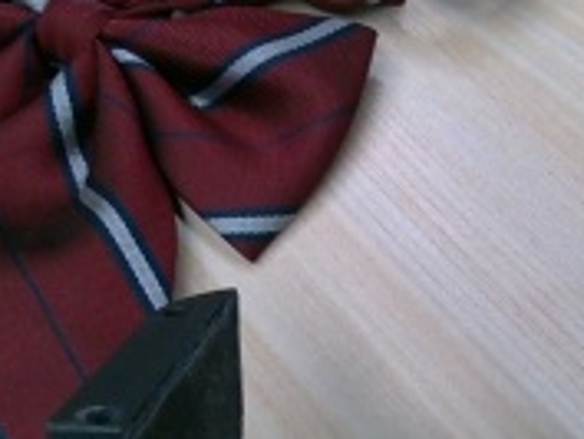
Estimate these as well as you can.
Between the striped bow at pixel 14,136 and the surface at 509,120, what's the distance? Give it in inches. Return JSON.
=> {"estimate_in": 4.2}
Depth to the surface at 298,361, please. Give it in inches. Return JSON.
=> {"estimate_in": 5.5}
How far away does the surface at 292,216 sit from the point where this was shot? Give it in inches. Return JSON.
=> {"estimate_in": 6.1}
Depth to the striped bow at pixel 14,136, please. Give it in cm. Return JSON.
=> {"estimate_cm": 16.3}
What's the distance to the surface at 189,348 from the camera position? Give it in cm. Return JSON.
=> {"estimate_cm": 8.0}
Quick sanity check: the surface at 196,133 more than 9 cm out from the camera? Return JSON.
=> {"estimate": true}
